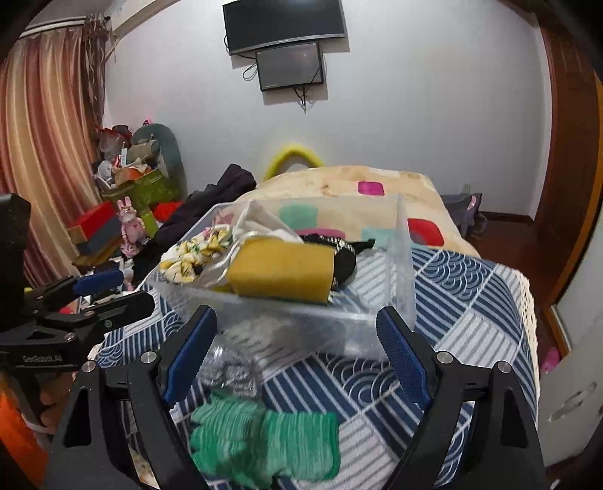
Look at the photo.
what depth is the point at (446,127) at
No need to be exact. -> I'd say 1.13 meters.
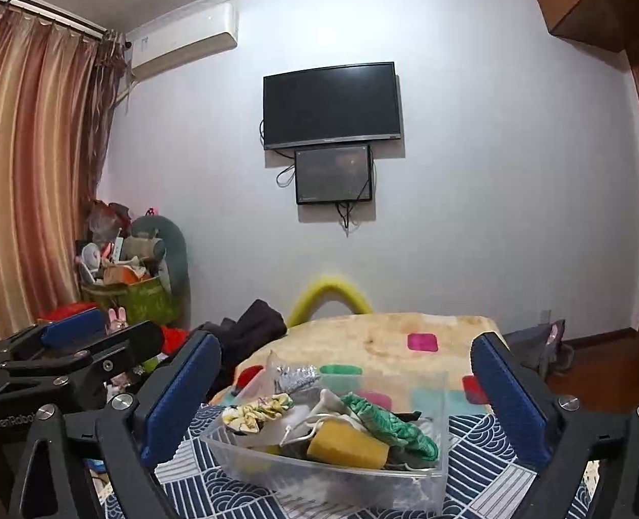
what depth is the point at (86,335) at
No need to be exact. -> I'd say 0.19 meters.
